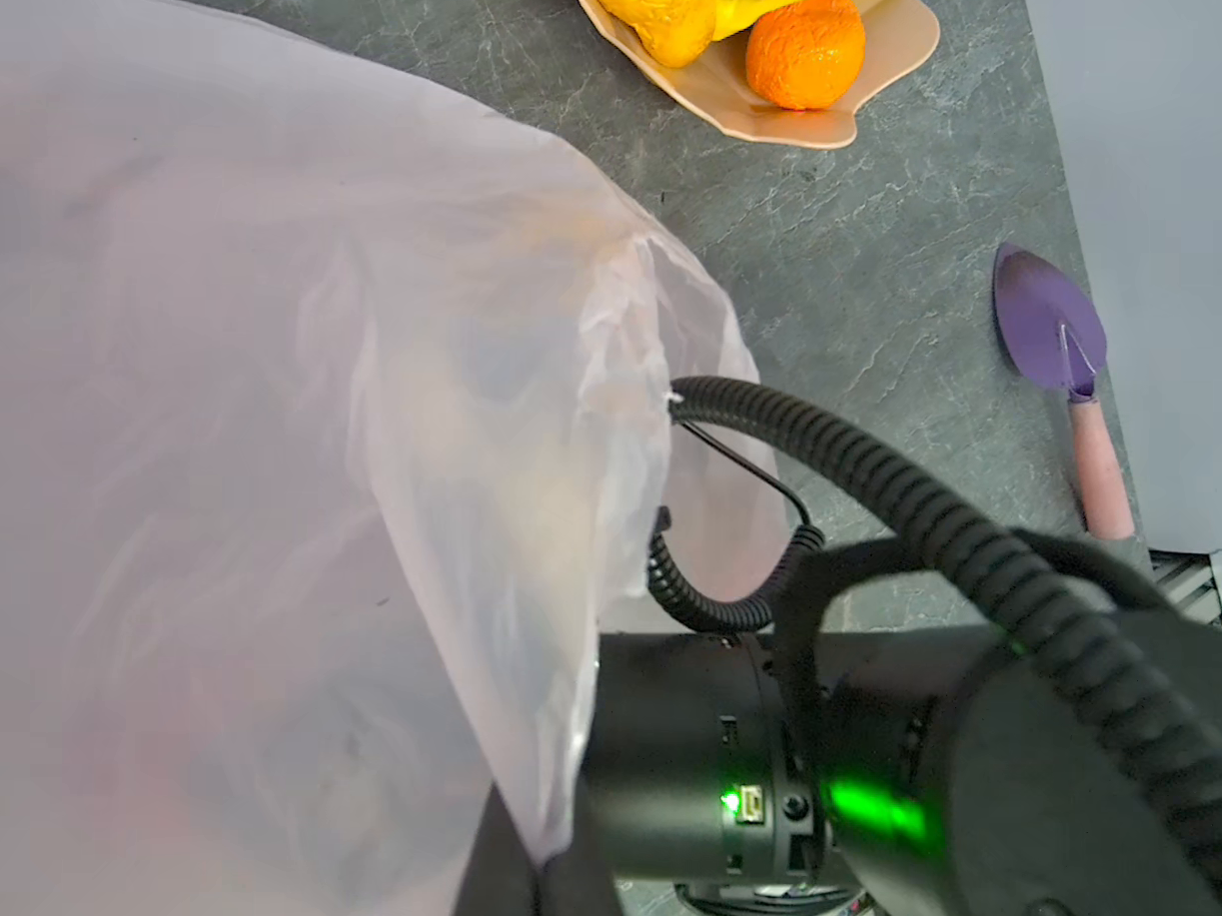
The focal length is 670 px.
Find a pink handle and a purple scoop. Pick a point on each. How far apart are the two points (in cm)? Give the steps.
Pink handle: pixel (1099, 471), depth: about 48.5 cm
Purple scoop: pixel (1052, 339), depth: about 47.9 cm
Offset across the image: about 9.7 cm
Depth offset = 48.5 - 47.9 = 0.6 cm
Total distance = sqrt(offset across the image^2 + depth offset^2) = sqrt(9.7^2 + 0.6^2) = 9.7 cm
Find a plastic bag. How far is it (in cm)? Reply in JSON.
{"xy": [113, 364], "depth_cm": 26.5}
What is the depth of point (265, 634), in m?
0.271
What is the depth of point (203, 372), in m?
0.272
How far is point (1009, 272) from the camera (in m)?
0.483
